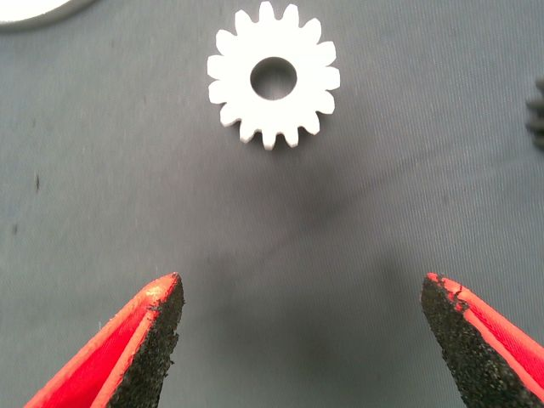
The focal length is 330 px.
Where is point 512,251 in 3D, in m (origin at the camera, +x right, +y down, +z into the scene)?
(0.107, 0.018, 0.144)

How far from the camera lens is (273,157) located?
13.2 cm

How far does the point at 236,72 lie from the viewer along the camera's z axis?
0.106m

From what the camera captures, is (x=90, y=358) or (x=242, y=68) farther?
(x=242, y=68)

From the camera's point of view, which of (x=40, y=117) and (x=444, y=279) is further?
(x=40, y=117)

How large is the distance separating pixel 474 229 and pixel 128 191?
0.486 ft

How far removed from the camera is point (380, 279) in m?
0.146

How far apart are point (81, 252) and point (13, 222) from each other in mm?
30

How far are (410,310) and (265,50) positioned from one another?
0.415 ft

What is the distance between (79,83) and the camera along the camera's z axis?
124 mm

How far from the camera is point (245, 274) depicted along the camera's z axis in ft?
0.474

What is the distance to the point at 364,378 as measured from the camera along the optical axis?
16.0 centimetres

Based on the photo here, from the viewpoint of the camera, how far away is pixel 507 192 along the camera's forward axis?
138 mm

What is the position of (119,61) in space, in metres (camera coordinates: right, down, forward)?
(-0.058, -0.056, 0.123)

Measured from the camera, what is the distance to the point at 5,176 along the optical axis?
0.433ft

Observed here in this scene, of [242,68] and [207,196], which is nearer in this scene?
[242,68]

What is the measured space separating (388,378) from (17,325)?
177 mm
